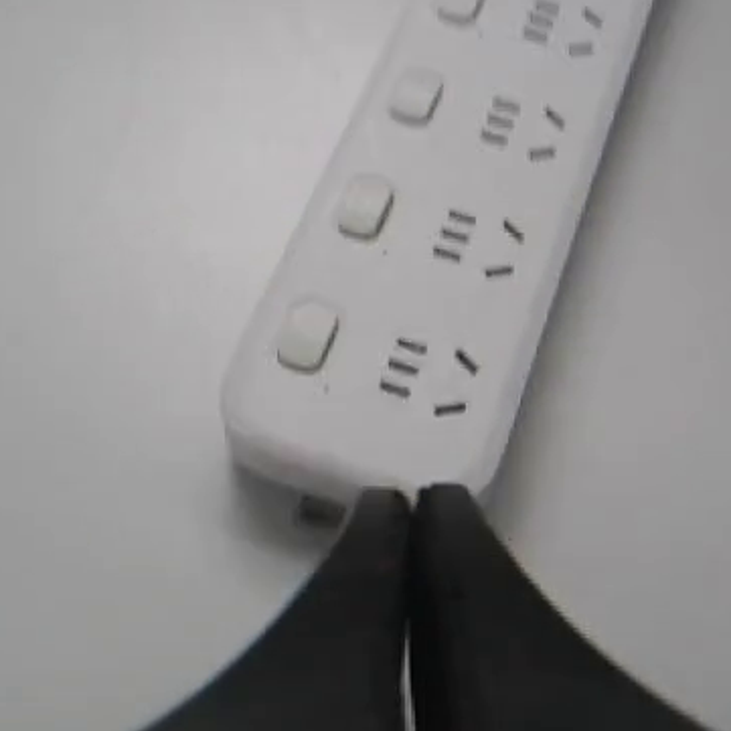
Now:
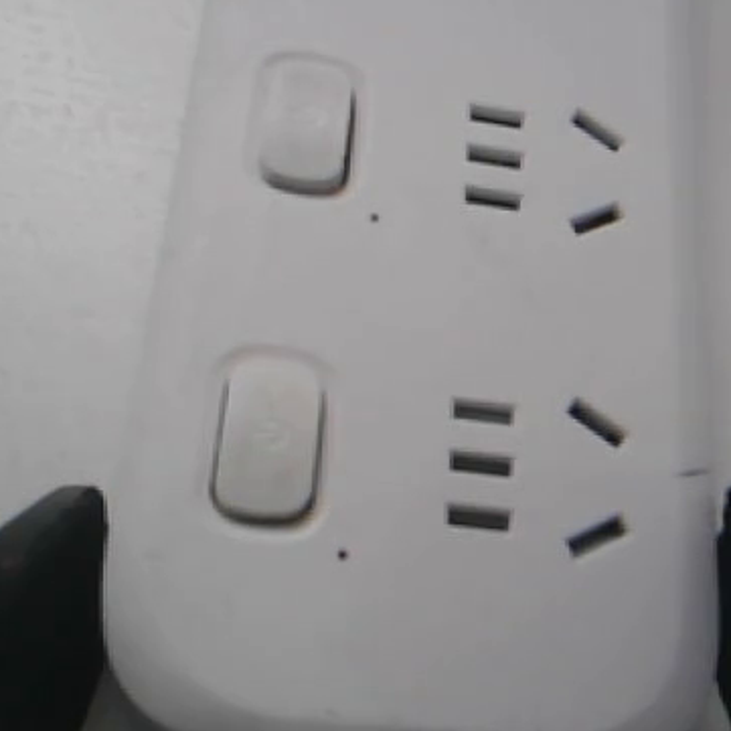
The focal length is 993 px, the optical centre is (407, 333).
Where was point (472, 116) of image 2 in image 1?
[449, 214]
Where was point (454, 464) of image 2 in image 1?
[389, 364]
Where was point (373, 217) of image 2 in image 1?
[384, 252]
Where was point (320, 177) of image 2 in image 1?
[363, 230]
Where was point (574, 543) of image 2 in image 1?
[438, 409]
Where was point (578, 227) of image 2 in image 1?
[488, 273]
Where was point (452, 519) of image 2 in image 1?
[382, 386]
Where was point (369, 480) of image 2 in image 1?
[348, 362]
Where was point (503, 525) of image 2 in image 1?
[406, 394]
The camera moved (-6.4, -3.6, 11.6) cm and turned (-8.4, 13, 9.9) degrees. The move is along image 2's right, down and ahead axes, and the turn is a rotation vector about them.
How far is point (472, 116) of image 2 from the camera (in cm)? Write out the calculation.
Match in image 1: (449, 214)
Lens distortion: small
Without the rotation = (449, 214) rotated by (8.4, -13, -9.9) degrees = (185, 73)
Parallax in x = 185 - 472 = -287 px
Pixels from centre = 185 - 407 = -222 px
Depth = (focal length × move right - pixels from centre × move ahead) / parallax = (993 × (-6.4) - (-222) × 11.6) / (-287) = (-6355.2 - (-2575.2)) / (-287) = -3780 / (-287) = 13.2 cm
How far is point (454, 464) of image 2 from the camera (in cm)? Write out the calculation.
Match in image 1: (389, 364)
Lens distortion: small
Without the rotation = (389, 364) rotated by (8.4, -13, -9.9) degrees = (152, 240)
Parallax in x = 152 - 454 = -302 px
Pixels from centre = 152 - 407 = -255 px
Depth = (focal length × move right - pixels from centre × move ahead) / parallax = (993 × (-6.4) - (-255) × 11.6) / (-302) = (-6355.2 - (-2958)) / (-302) = -3397.2 / (-302) = 11.2 cm
